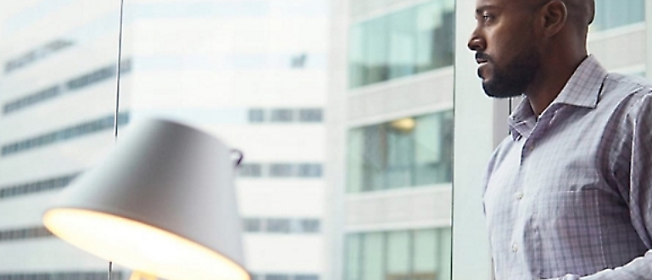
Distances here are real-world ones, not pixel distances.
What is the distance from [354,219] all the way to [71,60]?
842 mm

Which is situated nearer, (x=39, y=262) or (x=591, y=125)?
(x=591, y=125)

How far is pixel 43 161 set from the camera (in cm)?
217

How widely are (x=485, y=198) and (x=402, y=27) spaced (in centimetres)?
87

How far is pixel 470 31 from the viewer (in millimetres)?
2656

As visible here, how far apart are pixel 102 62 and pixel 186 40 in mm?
229

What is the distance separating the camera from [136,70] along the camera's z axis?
7.58 ft

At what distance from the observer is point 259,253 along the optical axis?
2.52 m

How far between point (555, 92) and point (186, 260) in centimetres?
72

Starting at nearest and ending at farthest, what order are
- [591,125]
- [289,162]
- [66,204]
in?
1. [66,204]
2. [591,125]
3. [289,162]

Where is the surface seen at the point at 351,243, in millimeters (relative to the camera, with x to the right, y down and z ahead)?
(66, 268, 2641)

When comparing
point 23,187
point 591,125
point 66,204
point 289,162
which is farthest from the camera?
point 289,162

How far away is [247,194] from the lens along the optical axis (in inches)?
97.8

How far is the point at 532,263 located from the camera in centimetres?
174

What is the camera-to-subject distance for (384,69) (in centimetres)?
269

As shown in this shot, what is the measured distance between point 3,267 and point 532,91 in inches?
43.9

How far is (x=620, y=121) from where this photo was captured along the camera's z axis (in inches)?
65.5

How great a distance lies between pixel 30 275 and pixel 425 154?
107 centimetres

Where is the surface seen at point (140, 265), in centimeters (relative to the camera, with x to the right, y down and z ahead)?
(-30, 20, 165)

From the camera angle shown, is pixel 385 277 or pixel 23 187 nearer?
pixel 23 187

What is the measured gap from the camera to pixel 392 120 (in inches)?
106

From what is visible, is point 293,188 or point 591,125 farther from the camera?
point 293,188

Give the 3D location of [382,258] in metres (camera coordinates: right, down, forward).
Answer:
(0.15, 0.31, 2.66)
